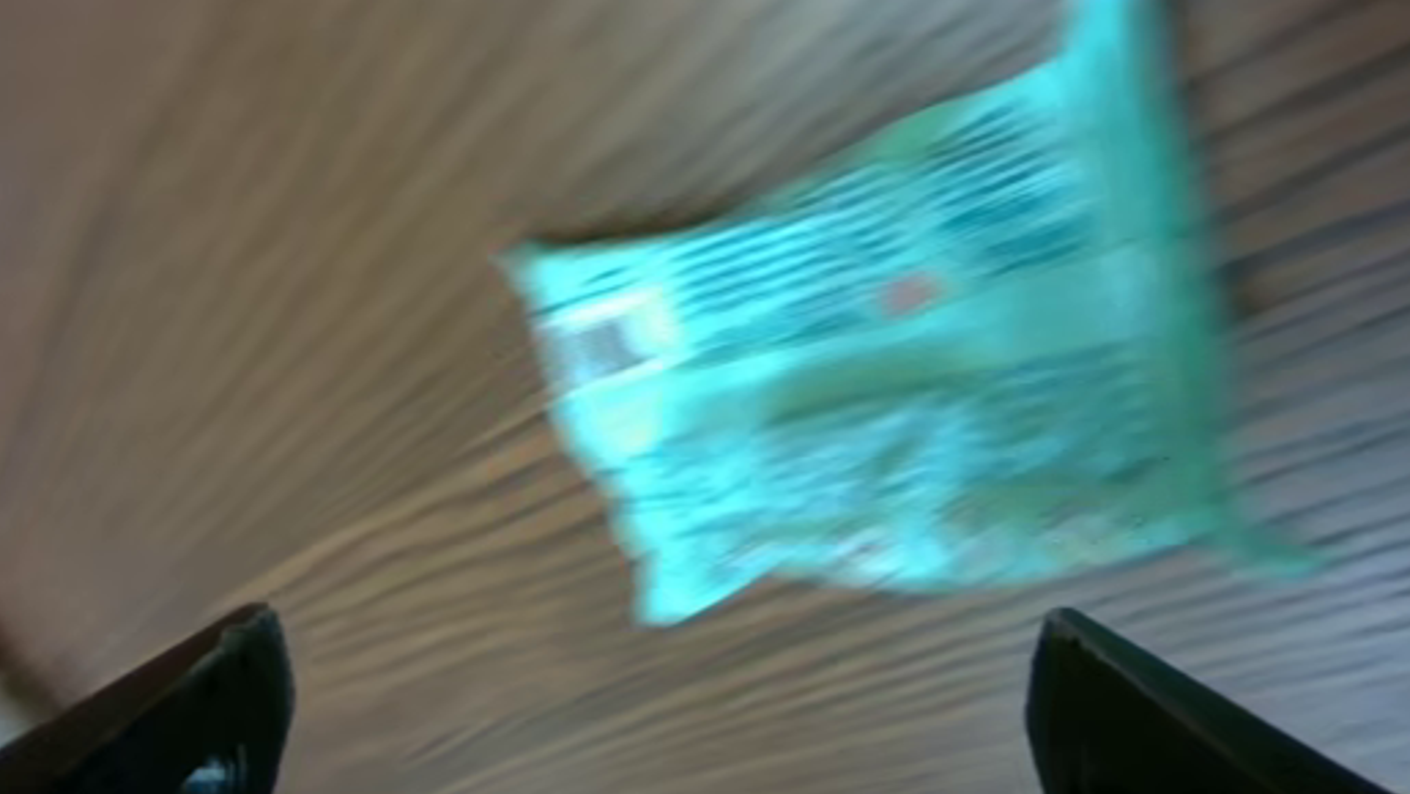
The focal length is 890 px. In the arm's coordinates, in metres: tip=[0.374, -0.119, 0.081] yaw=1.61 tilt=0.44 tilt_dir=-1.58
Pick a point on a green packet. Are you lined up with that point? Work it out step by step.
Green packet: at (885, 376)
Going straight down, the gripper lands at: (848, 357)
Offset right in the picture ≈ 0.008 m
Offset up in the picture ≈ -0.002 m
Picture right, in the arm's axes = (cos(yaw), sin(yaw)) = (cos(1.61), sin(1.61)) = (-0.039, 0.999)
Picture up, in the arm's axes = (-sin(yaw), cos(yaw)) = (-0.999, -0.039)
Move = offset right × picture right + offset up × picture up = 0.008 × (-0.039, 0.999) + (-0.002) × (-0.999, -0.039) = (0.002, 0.008) m
Goal = tip + move = (0.374, -0.119) + (0.002, 0.008) = (0.376, -0.111) m
Distance to move = √(0.002² + 0.008²) = 0.008 m
Lined up (within 0.02 m)? 0.008 < 0.02, so yes
